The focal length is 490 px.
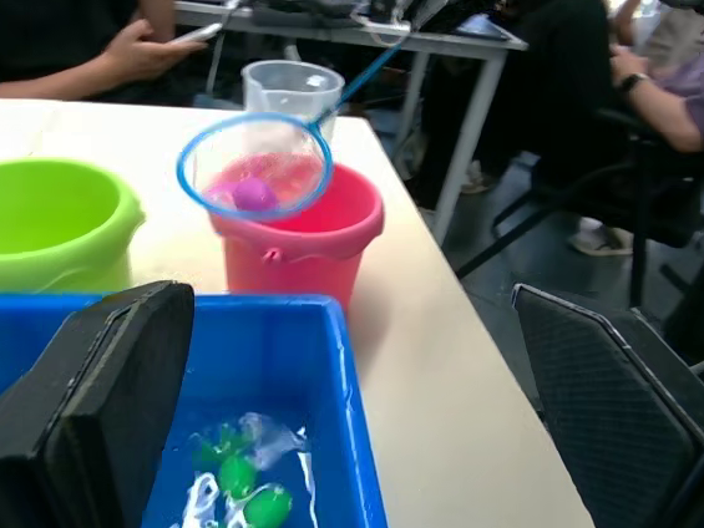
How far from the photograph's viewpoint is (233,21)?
935 millimetres

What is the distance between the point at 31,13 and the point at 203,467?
0.96 meters

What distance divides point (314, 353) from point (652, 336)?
0.18 meters

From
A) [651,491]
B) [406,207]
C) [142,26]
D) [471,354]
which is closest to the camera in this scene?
[651,491]

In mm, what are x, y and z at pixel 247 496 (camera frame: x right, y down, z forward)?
(-46, 103, 212)

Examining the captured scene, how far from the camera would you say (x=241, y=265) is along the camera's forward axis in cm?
27.8

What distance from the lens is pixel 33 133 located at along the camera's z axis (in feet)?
1.84

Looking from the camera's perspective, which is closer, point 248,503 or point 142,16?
point 248,503

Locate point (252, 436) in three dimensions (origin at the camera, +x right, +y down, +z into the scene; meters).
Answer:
(-0.049, 0.085, 0.238)

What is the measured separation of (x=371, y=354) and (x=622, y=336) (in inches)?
10.74

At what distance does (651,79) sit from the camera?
103.7cm

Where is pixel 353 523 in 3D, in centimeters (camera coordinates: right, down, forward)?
(0.0, 9.0, 16.6)

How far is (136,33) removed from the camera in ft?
2.71

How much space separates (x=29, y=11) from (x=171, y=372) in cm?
103.6

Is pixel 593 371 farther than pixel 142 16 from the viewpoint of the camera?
No

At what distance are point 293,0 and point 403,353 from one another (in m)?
0.85

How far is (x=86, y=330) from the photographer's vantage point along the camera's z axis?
6.8 centimetres

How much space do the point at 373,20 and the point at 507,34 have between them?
317mm

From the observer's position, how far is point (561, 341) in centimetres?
8.3

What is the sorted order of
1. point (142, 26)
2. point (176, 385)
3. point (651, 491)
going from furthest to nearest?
point (142, 26)
point (176, 385)
point (651, 491)

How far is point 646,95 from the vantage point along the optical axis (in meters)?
1.00

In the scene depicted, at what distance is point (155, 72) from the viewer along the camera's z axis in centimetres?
84.8

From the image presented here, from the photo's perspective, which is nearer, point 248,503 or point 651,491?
point 651,491
